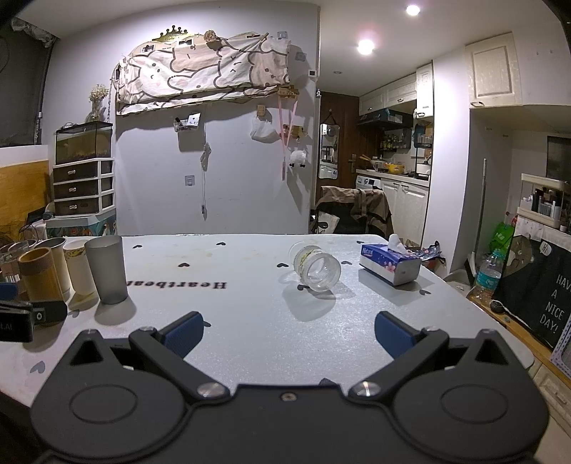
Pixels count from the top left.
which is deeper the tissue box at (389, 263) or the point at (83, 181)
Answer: The point at (83, 181).
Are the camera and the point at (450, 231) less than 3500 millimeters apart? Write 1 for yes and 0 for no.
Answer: 1
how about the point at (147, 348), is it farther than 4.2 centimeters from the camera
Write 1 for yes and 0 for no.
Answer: 1
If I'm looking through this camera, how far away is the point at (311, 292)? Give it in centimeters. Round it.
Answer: 50 centimeters.
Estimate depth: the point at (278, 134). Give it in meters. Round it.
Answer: 1.30 meters.
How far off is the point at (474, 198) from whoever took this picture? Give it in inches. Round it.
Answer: 59 inches.
